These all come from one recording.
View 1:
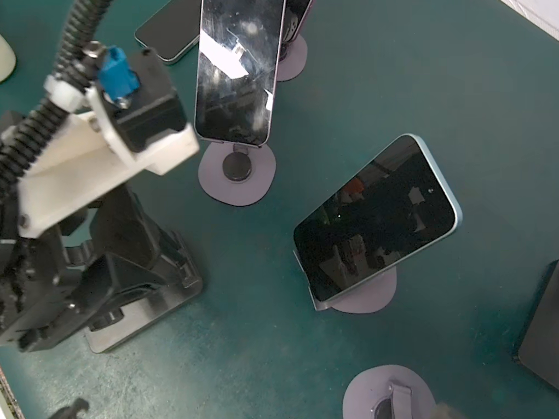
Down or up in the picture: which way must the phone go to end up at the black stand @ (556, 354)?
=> down
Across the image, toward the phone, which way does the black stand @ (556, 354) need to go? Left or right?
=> left
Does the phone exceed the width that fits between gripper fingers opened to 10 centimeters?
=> no
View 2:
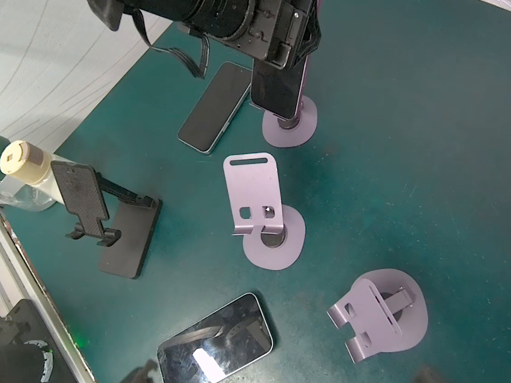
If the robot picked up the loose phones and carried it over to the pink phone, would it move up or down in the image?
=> up
